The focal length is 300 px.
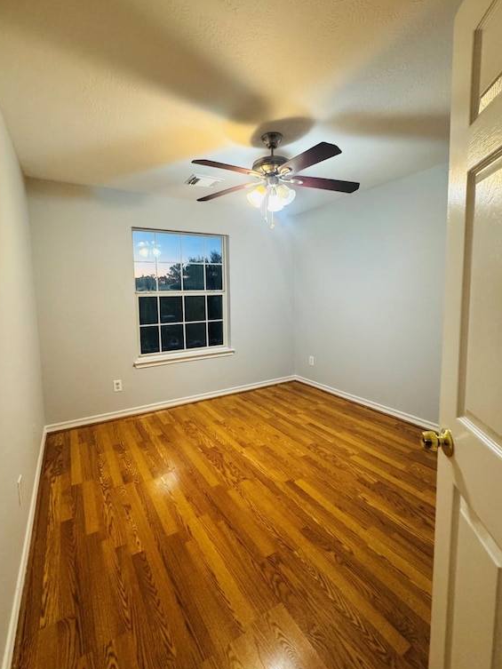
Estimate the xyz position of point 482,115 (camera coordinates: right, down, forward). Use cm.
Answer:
(53, -51, 66)

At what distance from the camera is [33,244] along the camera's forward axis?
269 cm

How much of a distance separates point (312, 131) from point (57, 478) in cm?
309

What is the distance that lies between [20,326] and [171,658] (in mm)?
1906

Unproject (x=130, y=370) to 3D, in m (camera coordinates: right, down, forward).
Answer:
(-1.34, 0.38, 3.29)

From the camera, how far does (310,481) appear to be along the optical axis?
2178 mm

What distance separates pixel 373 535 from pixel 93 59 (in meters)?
2.80

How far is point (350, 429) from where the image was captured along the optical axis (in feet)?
9.70

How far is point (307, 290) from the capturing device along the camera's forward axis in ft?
13.5

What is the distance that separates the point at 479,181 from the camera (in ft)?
2.29

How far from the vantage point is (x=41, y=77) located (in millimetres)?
1409

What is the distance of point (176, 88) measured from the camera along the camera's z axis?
1502 millimetres

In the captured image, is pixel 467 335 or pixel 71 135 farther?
pixel 71 135

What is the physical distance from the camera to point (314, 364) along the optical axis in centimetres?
416

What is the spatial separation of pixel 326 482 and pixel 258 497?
1.66ft

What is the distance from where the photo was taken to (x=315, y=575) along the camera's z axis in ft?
4.85

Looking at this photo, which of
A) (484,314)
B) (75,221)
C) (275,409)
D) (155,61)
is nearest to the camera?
(484,314)

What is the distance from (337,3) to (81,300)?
2.94 meters

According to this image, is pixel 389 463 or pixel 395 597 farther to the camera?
pixel 389 463

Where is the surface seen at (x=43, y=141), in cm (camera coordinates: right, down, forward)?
(-148, -138, 202)

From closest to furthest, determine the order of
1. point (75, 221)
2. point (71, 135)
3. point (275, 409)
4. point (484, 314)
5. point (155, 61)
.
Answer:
point (484, 314)
point (155, 61)
point (71, 135)
point (75, 221)
point (275, 409)

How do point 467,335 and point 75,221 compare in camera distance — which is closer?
point 467,335

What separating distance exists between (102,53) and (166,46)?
12.0 inches
